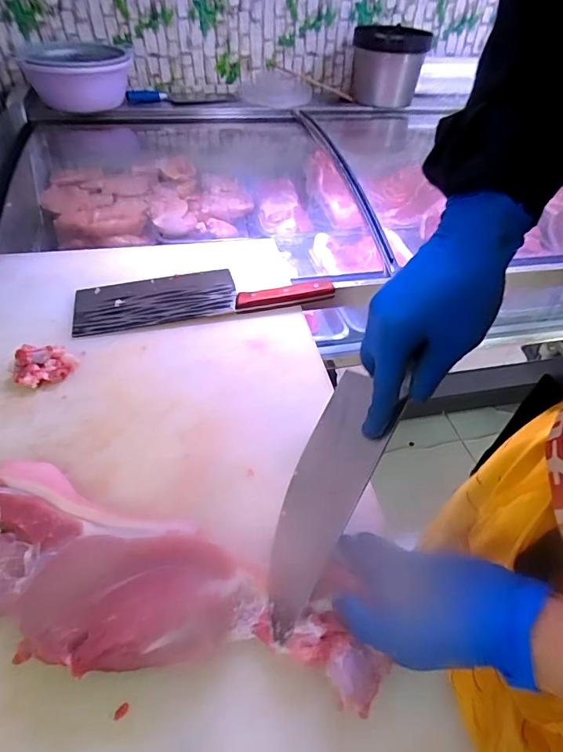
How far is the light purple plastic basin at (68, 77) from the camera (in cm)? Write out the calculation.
Edges: (18, 63), (132, 63)
True span ≈ 31.3 cm
Span in pixels = 132 − 18 = 114 px
Focal length ≈ 440 px
Distance from the camera = focal length × true span / span in pixels = 440 × 31.3 / 114 = 120.8 cm
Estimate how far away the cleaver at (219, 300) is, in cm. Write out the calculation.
Edges: (72, 318), (328, 279)
True span ≈ 34.4 cm
Span in pixels = √((328 − 72)² + (318 − 279)²) = 259 px
Distance from the camera = focal length × true span / span in pixels = 440 × 34.4 / 259 = 58.4 cm
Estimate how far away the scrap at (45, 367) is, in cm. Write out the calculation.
Edges: (13, 365), (77, 365)
True span ≈ 6.8 cm
Span in pixels = 77 − 13 = 64 px
Distance from the camera = focal length × true span / span in pixels = 440 × 6.8 / 64 = 46.8 cm
